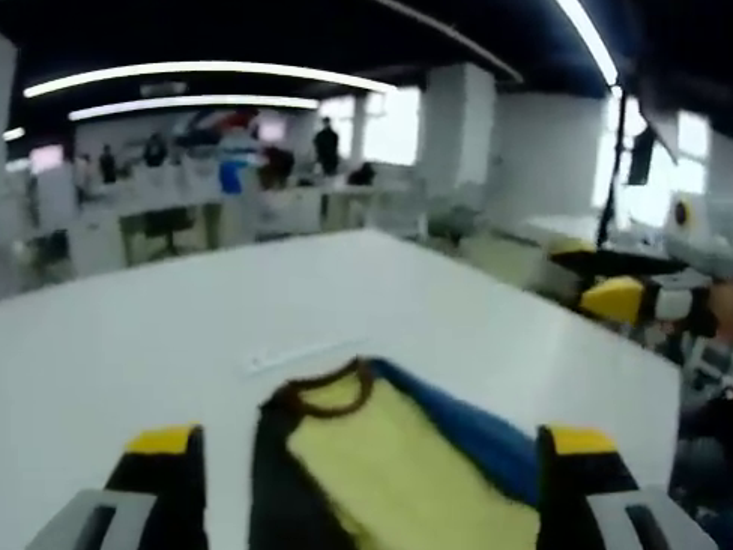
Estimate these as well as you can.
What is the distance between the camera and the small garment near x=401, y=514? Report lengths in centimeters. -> 23.2
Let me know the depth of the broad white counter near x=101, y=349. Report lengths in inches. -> 16.3
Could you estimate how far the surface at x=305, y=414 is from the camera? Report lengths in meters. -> 0.360
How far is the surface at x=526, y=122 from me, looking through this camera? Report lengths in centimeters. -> 426.4
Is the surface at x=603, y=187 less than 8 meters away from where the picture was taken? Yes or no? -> yes
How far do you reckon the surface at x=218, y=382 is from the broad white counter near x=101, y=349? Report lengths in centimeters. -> 26.4
